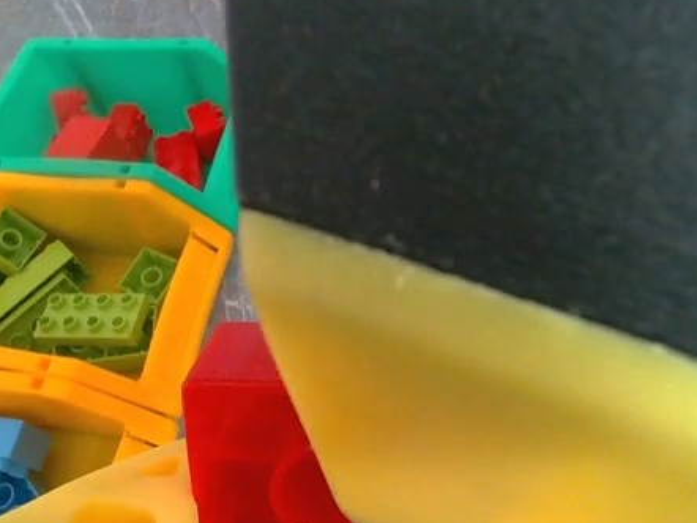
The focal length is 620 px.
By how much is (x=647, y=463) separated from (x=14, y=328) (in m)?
0.405

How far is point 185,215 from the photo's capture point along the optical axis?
369 millimetres

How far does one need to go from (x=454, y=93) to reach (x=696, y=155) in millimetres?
12

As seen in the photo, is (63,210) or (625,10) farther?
(63,210)

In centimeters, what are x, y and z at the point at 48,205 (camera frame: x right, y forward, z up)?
(-18.9, 38.0, 3.5)

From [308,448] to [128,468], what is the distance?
2.7 centimetres

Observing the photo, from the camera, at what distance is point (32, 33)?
566mm

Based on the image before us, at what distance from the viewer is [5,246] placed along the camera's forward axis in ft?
1.254

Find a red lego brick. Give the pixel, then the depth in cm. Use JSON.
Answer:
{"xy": [295, 497], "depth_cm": 6.7}

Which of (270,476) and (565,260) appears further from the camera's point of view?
(270,476)

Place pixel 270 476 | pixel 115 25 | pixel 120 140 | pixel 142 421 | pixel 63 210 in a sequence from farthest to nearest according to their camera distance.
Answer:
1. pixel 115 25
2. pixel 120 140
3. pixel 63 210
4. pixel 142 421
5. pixel 270 476

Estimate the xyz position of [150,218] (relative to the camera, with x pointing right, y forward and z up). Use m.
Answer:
(-0.121, 0.372, 0.027)

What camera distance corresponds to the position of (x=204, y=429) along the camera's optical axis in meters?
0.068

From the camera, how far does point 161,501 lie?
72 millimetres

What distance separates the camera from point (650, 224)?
1.27 inches

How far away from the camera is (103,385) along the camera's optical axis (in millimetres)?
307

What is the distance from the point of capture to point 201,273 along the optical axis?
37.0cm
